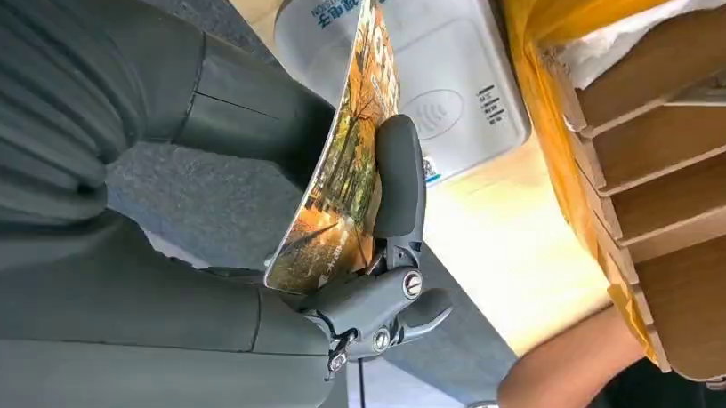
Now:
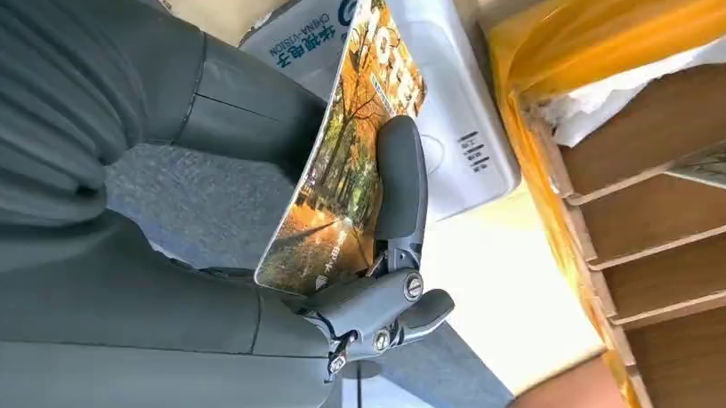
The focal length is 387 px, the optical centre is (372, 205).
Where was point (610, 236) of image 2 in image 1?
[616, 168]
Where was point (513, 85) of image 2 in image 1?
[531, 34]
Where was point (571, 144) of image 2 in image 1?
[582, 86]
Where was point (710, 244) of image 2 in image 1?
[703, 172]
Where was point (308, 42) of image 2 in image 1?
[346, 3]
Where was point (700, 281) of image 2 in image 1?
[695, 203]
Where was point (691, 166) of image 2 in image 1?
[688, 95]
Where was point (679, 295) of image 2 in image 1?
[677, 216]
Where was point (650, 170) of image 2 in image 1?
[653, 101]
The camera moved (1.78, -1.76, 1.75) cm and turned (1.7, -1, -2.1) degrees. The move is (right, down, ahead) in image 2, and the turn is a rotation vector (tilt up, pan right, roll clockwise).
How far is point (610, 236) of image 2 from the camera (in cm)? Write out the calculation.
Match in image 1: (616, 168)
Lens distortion: small
With the camera's turn undone = (616, 168) rotated by (-1.7, 1, 2.1) degrees = (626, 188)
Shift in y = 188 − 236 = -48 px
Pixels from centre = 188 − 205 = -17 px
Depth = (focal length × move down − pixels from centre × move ahead) ÷ shift = (387 × (-1.76) − (-17) × 1.75) ÷ (-48) = (-681.12 − (-29.75)) ÷ (-48) = -651.37 ÷ (-48) = 13.6 cm
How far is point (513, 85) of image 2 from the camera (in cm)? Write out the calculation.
Match in image 1: (531, 34)
Lens distortion: small
With the camera's turn undone = (531, 34) rotated by (-1.7, 1, 2.1) degrees = (543, 52)
Shift in y = 52 − 85 = -33 px
Pixels from centre = 52 − 205 = -153 px
Depth = (focal length × move down − pixels from centre × move ahead) ÷ shift = (387 × (-1.76) − (-153) × 1.75) ÷ (-33) = (-681.12 − (-267.75)) ÷ (-33) = -413.37 ÷ (-33) = 12.5 cm
